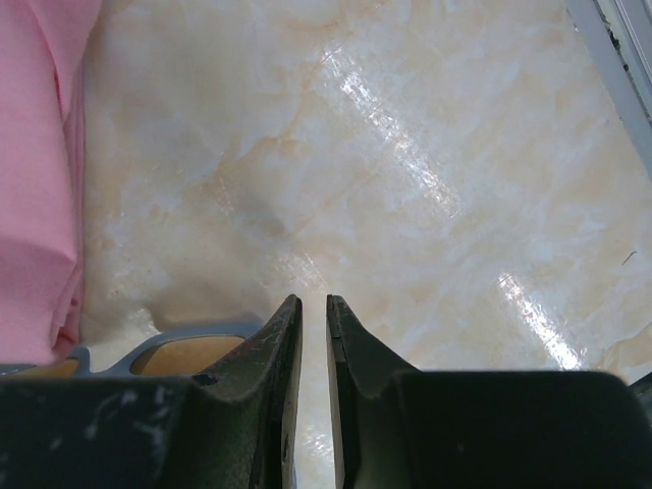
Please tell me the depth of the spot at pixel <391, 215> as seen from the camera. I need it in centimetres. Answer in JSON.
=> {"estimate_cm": 19}
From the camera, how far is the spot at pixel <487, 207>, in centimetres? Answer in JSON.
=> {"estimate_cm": 19}
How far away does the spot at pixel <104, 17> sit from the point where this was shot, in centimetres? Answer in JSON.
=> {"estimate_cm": 14}
